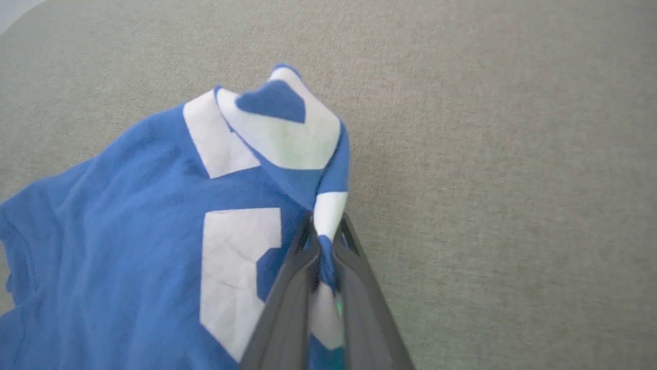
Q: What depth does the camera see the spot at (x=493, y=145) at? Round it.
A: about 16 centimeters
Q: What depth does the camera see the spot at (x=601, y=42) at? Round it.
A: about 19 centimeters
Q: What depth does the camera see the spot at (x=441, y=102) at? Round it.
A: about 18 centimeters
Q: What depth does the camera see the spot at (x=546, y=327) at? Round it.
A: about 13 centimeters
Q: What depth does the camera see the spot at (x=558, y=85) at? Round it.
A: about 18 centimeters
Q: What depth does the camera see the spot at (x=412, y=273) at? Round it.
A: about 14 centimeters
